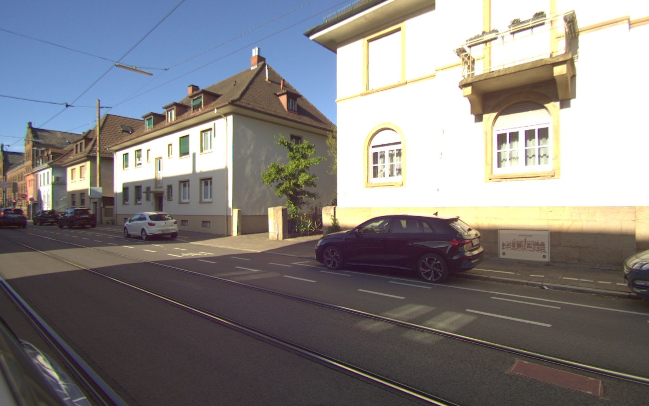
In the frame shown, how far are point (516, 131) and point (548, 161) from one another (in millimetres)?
1150

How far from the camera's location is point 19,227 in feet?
90.6

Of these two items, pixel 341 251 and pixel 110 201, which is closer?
pixel 341 251

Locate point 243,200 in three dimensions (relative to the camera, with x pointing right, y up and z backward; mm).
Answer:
(-4286, 79, -19070)

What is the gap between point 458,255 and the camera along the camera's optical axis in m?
6.89

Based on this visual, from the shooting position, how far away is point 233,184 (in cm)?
1855

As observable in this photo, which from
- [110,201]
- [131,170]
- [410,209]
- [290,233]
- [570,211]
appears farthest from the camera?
[110,201]

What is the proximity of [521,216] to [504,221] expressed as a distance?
0.43 metres

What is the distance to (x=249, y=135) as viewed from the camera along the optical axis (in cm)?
1943

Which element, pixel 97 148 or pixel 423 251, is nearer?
pixel 423 251

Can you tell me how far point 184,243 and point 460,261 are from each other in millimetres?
14227

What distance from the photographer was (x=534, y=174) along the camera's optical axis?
28.7 ft

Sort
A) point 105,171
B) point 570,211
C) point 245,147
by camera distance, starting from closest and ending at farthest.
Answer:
point 570,211, point 245,147, point 105,171

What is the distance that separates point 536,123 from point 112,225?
3272 centimetres

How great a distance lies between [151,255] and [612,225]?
1342 cm

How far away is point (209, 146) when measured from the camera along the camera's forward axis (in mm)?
20541

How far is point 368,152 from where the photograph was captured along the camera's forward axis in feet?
41.9

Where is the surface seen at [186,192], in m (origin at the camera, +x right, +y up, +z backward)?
(-8.74, 0.59, -22.19)

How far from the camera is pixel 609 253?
25.7 ft

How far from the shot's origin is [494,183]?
9.51m

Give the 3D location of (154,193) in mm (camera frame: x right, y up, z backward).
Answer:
(-12204, 619, -24949)

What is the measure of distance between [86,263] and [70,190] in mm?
38495

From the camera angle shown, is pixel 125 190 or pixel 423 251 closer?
pixel 423 251
